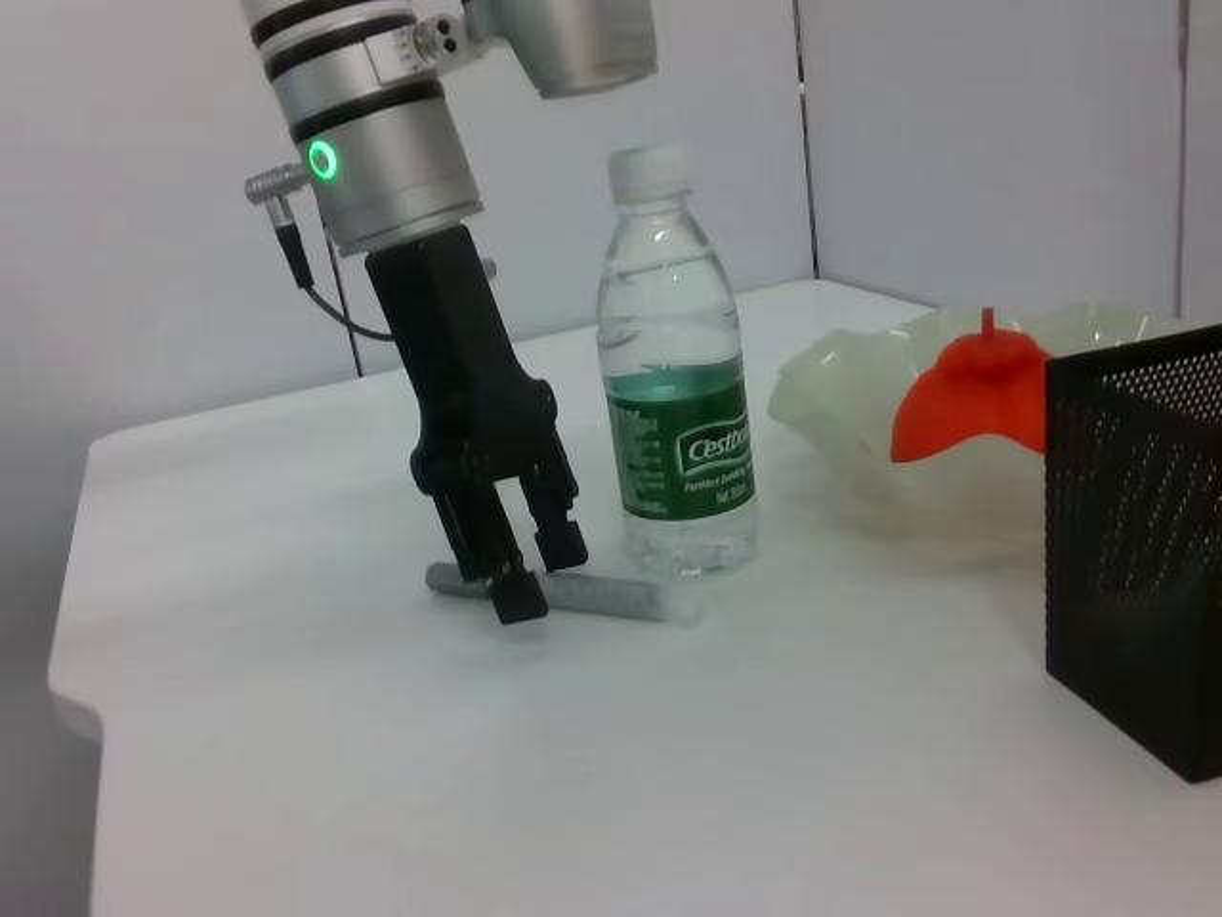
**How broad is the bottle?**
0.058 m

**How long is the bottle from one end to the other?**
0.176 m

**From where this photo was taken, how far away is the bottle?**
0.464 m

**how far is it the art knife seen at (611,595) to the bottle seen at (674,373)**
0.093 m

